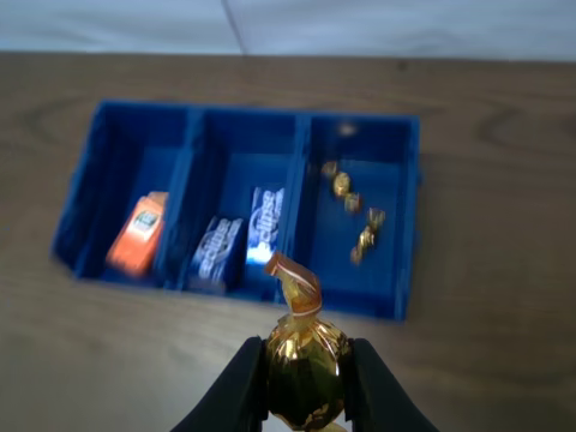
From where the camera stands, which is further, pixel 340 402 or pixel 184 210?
pixel 184 210

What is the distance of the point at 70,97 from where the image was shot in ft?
1.628

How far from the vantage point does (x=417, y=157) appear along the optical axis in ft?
1.023

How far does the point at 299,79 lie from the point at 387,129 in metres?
0.157

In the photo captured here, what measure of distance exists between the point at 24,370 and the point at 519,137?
1.794 ft

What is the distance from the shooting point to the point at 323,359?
0.082 meters

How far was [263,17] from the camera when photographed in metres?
0.406

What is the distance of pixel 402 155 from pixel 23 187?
42.2cm

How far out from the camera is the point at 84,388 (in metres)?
0.381

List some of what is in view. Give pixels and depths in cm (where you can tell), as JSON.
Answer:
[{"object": "tray", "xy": [391, 219]}, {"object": "worktop", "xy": [557, 240], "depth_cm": 35.3}, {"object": "gold candy", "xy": [307, 348], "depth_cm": 8.2}]

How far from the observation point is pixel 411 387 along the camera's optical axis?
335mm

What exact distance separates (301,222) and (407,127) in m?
0.122

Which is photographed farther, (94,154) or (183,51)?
(183,51)

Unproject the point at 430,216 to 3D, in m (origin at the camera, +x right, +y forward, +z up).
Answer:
(0.141, 0.381, -0.001)

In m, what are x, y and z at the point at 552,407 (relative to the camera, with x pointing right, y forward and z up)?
(0.223, 0.312, -0.161)

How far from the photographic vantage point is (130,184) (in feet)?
1.390

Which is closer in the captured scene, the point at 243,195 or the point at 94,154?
the point at 94,154

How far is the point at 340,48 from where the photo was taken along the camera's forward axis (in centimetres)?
43.6
